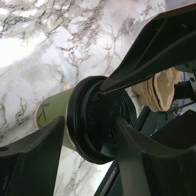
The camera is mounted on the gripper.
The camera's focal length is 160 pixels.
Prompt: Estimate the distance between the camera and the olive-green paper cup seen at (50, 113). In m, please. Round it. Number only.
Response: 0.19

Prompt: Which would the camera see as farther away: the spot at (167, 26) or the spot at (53, 104)?
Response: spot at (53, 104)

Prompt: The spot at (125, 162) and the spot at (86, 185): which of them is farther from the lens?
Response: spot at (86, 185)

Prompt: How far apart are the spot at (125, 162) and the olive-green paper cup seen at (50, 113) in real space, point to point (m)? Round it. Number only.
Response: 0.12

